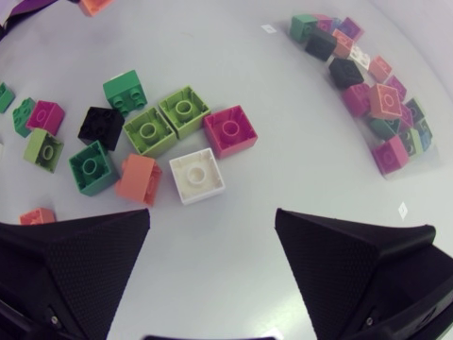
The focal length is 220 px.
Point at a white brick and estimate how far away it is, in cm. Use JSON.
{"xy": [196, 177], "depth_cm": 15.1}
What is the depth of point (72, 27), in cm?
23.4
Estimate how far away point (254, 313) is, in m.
0.137
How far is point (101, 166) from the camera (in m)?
0.155
